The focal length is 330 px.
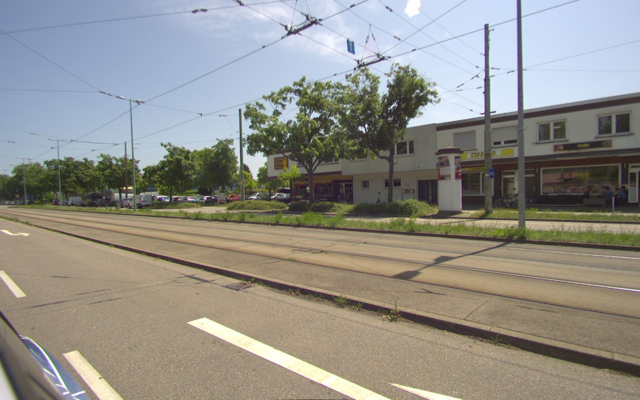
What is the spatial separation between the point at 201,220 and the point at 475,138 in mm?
21289

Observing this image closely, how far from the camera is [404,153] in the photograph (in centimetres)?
3037

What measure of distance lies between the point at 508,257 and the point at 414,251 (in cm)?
206

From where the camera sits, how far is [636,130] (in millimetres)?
20084

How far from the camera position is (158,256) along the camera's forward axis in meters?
8.82

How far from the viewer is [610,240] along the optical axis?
8248 mm

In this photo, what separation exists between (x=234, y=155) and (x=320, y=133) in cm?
2421

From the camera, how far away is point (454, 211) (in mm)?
20693

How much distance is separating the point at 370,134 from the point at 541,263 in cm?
1695

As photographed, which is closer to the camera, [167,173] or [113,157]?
[167,173]

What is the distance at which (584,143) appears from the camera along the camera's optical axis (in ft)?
70.8

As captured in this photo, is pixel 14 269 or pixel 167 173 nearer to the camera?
pixel 14 269

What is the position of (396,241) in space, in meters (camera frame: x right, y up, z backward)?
(2.47, -1.27, -10.11)

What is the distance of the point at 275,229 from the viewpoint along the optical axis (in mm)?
14634

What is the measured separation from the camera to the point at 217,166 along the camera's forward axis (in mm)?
49566

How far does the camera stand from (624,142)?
20.5 meters

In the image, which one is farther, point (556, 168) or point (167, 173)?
point (167, 173)

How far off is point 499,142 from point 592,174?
6.89 m

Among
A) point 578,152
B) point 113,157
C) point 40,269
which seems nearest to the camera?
point 40,269

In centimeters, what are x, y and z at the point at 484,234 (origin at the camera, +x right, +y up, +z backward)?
(510, -104, -998)

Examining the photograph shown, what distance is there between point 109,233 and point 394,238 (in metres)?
12.4

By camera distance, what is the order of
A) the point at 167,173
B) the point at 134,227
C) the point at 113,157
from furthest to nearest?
1. the point at 113,157
2. the point at 167,173
3. the point at 134,227

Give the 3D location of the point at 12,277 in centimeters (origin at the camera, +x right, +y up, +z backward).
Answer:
(-608, -153, -668)
